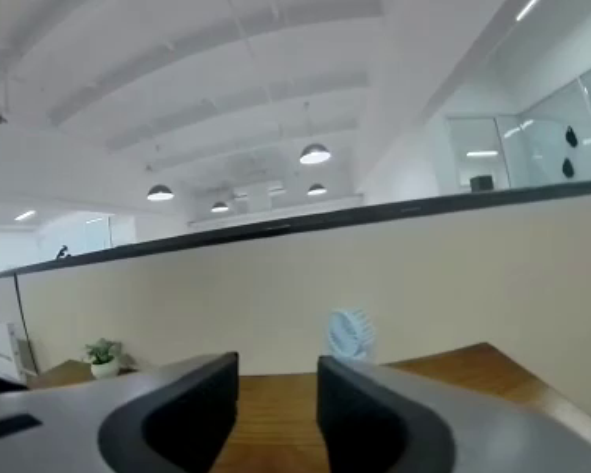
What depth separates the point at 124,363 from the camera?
0.43m

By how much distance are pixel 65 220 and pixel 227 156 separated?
14.566 feet

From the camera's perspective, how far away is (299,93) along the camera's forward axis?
3664 millimetres

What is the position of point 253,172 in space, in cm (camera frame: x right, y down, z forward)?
(-100.8, -157.9, 560.9)

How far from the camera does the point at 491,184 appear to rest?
1695 millimetres

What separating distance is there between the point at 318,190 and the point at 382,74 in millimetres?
2766

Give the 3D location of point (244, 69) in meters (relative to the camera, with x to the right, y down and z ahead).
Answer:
(-0.720, -2.448, 3.006)

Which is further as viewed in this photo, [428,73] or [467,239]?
[428,73]

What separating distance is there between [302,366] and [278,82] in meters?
4.02

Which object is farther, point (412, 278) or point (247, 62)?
point (247, 62)

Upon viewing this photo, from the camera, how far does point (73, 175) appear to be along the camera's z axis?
3509 mm

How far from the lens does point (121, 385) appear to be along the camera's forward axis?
57mm

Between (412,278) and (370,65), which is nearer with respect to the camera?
(412,278)

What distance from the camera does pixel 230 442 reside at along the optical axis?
0.781 ft

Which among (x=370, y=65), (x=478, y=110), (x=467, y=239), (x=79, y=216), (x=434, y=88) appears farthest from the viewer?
(x=79, y=216)

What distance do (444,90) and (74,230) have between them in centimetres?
749.8

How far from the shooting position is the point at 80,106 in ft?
8.66

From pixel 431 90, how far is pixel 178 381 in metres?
2.80

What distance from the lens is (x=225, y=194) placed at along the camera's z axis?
19.222ft

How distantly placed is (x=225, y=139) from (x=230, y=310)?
15.810ft

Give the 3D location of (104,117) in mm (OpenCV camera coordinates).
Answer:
(-3252, -2082, 3107)

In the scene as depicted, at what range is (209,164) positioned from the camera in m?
5.09

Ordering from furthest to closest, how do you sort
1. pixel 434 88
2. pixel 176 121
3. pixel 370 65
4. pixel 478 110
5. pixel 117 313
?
pixel 176 121, pixel 370 65, pixel 478 110, pixel 434 88, pixel 117 313
